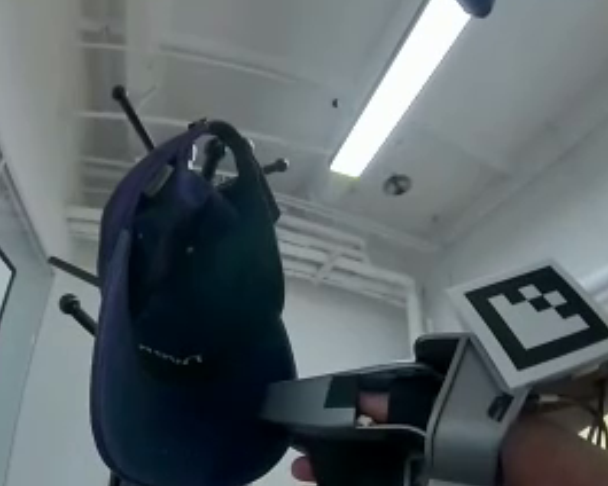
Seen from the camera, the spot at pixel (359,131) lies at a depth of 6 feet.
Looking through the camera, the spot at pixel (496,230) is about 9 feet away.
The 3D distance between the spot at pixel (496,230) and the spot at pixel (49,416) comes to 11 feet.
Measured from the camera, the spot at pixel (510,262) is 8 feet away.
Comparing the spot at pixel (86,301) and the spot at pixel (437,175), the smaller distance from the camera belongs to the spot at pixel (86,301).
